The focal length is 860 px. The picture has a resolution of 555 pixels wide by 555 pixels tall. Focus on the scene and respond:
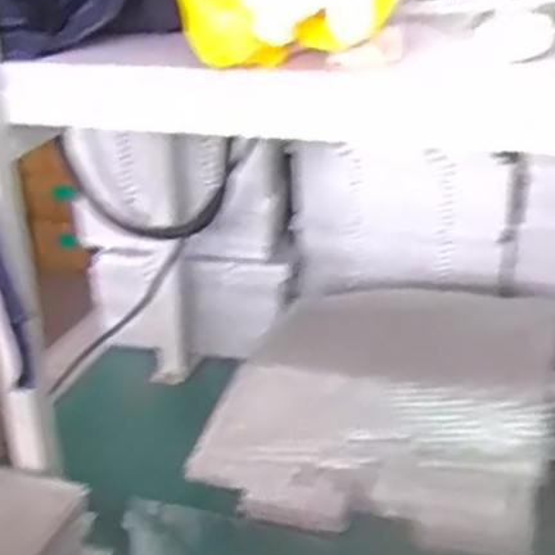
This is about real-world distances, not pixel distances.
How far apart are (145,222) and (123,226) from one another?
0.095 ft

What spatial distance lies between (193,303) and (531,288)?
0.413 meters

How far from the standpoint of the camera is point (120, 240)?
111.6cm

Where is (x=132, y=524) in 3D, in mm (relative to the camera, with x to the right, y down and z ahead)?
(-220, 378, 1285)

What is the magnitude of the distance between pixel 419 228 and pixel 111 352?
421 millimetres

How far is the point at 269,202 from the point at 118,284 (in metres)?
0.241

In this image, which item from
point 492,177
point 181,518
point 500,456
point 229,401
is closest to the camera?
point 500,456

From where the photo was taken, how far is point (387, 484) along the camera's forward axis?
72.0 cm

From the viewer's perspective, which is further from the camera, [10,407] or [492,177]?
[492,177]

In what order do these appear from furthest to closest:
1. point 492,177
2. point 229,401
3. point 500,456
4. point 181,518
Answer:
point 181,518
point 492,177
point 229,401
point 500,456

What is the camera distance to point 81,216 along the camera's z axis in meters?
1.095

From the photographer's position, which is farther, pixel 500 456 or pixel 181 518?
pixel 181 518

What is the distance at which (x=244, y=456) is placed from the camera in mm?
797

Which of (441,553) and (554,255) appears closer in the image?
(441,553)

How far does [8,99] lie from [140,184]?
37.8 centimetres

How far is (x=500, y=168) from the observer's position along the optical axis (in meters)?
1.028

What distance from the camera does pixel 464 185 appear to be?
104.2cm

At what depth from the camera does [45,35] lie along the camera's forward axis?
698 mm

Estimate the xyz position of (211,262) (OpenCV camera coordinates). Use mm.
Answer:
(-82, -18, 1067)

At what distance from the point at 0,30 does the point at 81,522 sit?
0.429m

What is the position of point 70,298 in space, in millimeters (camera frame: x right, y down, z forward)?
(-430, 43, 1762)

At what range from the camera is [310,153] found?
1069 mm

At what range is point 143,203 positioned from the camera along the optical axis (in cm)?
106.7
